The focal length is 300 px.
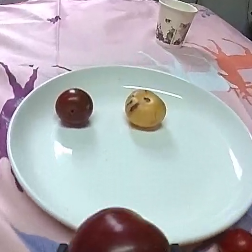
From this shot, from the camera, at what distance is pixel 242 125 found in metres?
0.32

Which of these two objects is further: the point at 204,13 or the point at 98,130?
the point at 204,13

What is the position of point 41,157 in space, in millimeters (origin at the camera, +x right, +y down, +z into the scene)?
(-81, 29, 273)

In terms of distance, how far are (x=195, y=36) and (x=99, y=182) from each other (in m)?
0.44

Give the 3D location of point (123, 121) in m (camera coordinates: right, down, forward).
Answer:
(-0.002, -0.005, 0.338)

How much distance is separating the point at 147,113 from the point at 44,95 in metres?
0.12

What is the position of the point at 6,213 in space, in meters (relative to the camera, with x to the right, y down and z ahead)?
(-0.103, 0.073, 0.231)

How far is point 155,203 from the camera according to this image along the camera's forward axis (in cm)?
25.6

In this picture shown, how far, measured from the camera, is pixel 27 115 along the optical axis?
0.970 feet

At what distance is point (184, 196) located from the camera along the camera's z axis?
0.27m

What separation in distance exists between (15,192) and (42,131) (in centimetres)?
7.7

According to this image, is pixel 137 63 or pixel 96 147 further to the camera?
pixel 137 63

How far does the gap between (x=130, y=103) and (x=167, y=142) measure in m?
0.06

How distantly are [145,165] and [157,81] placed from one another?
0.448ft

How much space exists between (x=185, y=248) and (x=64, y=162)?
0.14 m

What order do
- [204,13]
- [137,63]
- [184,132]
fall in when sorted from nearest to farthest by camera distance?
[184,132] < [137,63] < [204,13]

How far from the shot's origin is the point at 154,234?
10.5 cm

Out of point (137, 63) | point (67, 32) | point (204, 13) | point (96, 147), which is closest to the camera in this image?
point (96, 147)

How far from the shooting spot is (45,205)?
0.674 ft

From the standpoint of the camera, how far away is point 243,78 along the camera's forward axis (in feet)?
1.53

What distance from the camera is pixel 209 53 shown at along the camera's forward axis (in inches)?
20.75

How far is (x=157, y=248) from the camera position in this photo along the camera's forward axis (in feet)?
0.33
